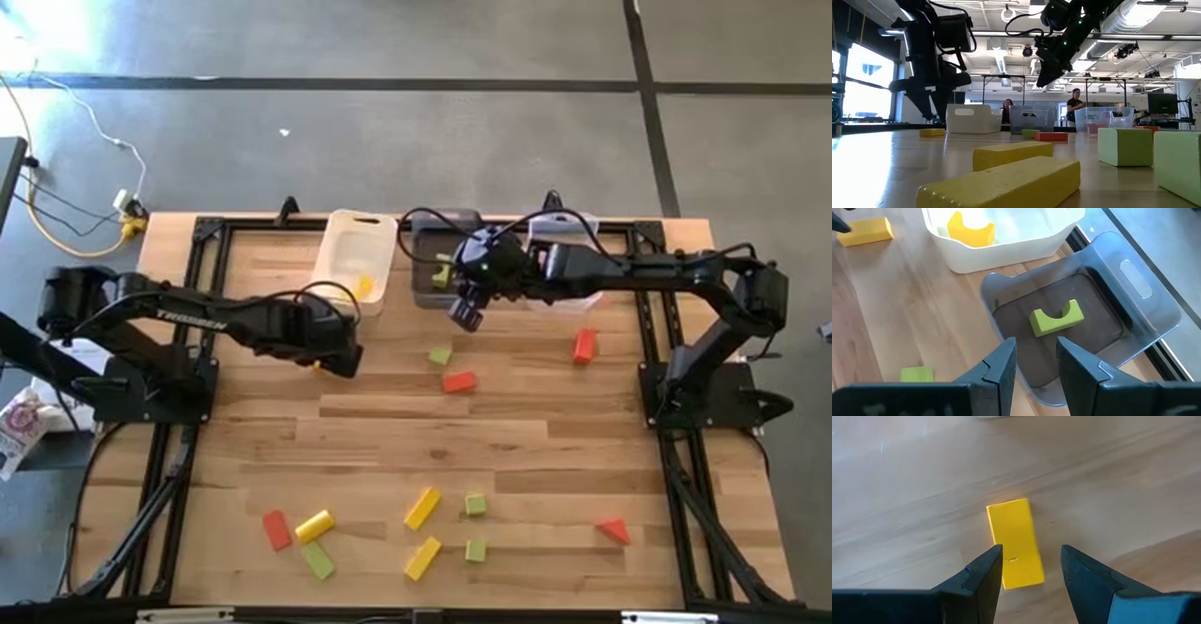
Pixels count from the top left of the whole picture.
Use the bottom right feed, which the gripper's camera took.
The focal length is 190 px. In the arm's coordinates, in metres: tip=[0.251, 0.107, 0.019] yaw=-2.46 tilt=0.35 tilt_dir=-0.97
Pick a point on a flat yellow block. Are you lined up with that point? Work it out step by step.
Flat yellow block: at (1014, 543)
Spot straight below the gripper: (1031, 549)
Error right in the picture ≈ -0.012 m
Error up in the picture ≈ 0.004 m
Picture right, in the arm's axes = (cos(yaw), sin(yaw)) = (cos(-2.46), sin(-2.46)) = (-0.777, -0.630)
Picture up, in the arm's axes = (-sin(yaw), cos(yaw)) = (0.630, -0.777)
Move = error right · picture right + error up · picture up = -0.012 · (-0.777, -0.630) + 0.004 · (0.630, -0.777) = (0.012, 0.004) m
Target = tip + move = (0.251, 0.107) + (0.012, 0.004) = (0.263, 0.111) m
Distance to move = √(0.012² + 0.004²) = 0.013 m
Lined up (within 0.02 m)? 0.013 < 0.02, so yes
